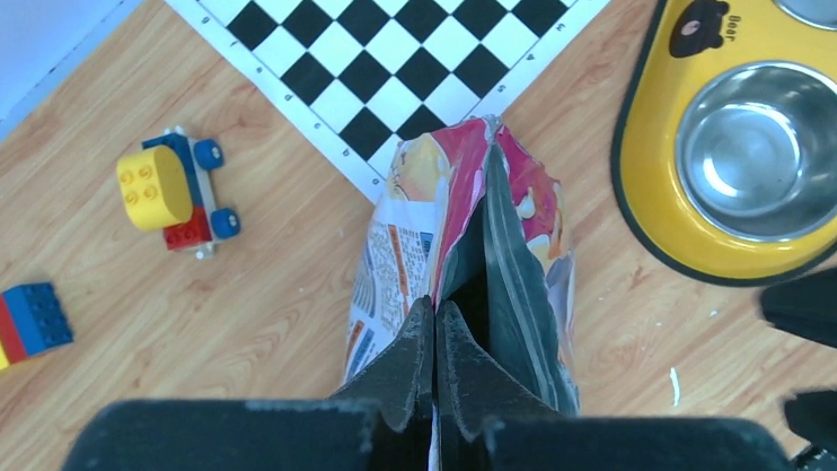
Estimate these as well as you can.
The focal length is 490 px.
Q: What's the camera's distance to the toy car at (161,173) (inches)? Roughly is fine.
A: 15
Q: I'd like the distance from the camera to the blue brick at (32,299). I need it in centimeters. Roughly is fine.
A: 44
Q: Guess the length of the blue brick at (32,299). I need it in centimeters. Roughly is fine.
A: 6
